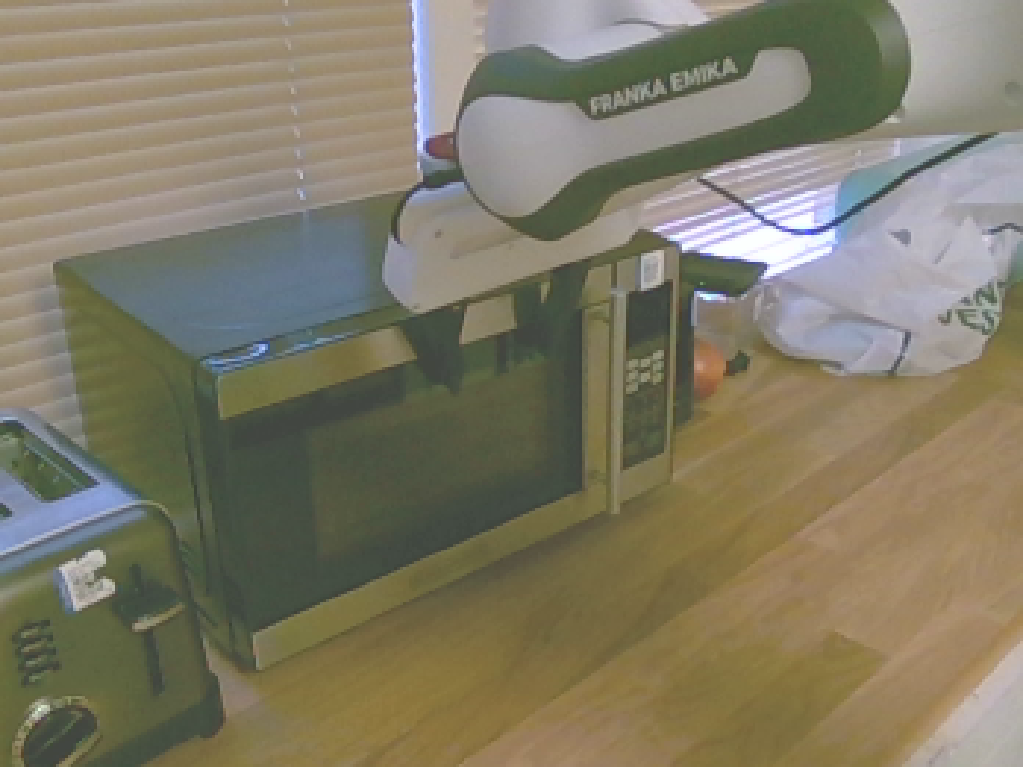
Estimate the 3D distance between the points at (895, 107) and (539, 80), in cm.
17.4
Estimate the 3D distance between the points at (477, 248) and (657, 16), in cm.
20.0
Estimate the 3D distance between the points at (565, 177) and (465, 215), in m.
0.18
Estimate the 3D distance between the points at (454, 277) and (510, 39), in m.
0.16
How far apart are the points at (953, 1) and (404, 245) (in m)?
0.39
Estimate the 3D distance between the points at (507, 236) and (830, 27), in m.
0.34
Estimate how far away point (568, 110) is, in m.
0.55
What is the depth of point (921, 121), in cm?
47.6
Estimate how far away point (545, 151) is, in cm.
56.5
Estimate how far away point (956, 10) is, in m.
0.45
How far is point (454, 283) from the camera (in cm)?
76.5
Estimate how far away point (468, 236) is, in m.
0.75
